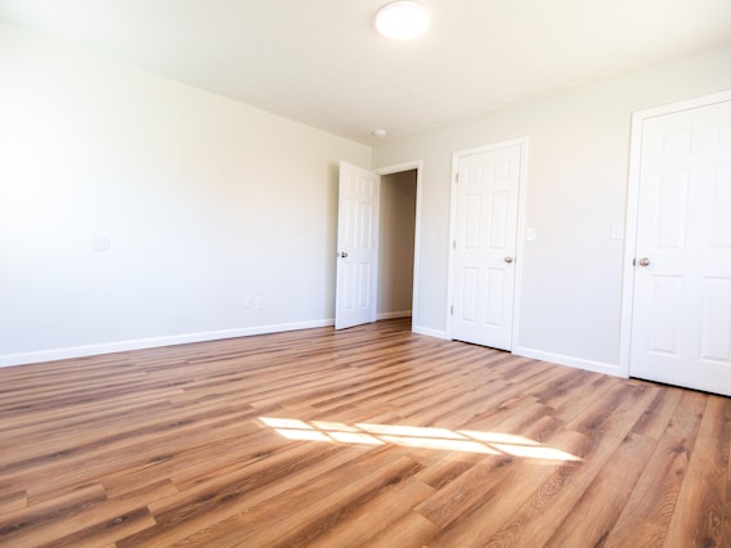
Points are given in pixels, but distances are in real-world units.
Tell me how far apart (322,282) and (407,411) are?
2.72 m

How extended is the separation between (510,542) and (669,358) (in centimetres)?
239

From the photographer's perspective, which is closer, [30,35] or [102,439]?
[102,439]

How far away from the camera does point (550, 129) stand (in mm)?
3223

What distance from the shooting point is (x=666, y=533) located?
1.17m

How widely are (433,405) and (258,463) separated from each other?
1.09 meters

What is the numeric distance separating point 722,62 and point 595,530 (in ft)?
10.3

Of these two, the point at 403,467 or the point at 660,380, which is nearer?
the point at 403,467

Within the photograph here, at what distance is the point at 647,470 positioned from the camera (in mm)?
1524

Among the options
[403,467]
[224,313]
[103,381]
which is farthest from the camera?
[224,313]

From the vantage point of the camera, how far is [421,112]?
3731 millimetres

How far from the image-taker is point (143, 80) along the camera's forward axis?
10.3ft

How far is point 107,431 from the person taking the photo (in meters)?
1.78

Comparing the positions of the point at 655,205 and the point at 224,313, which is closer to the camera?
the point at 655,205

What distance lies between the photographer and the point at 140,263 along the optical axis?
3.22 metres

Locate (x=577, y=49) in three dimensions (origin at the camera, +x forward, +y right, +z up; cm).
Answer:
(252, 152, 161)

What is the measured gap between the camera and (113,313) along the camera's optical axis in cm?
310

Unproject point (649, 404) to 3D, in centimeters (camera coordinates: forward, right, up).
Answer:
(226, 184, -84)

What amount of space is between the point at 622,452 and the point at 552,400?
24.7 inches

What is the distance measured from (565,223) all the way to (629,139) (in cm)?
78

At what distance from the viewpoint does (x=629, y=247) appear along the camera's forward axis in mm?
2795

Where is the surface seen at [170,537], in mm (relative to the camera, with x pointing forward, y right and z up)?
(1112, -605, -819)

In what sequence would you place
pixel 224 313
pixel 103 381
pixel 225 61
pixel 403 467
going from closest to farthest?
pixel 403 467
pixel 103 381
pixel 225 61
pixel 224 313
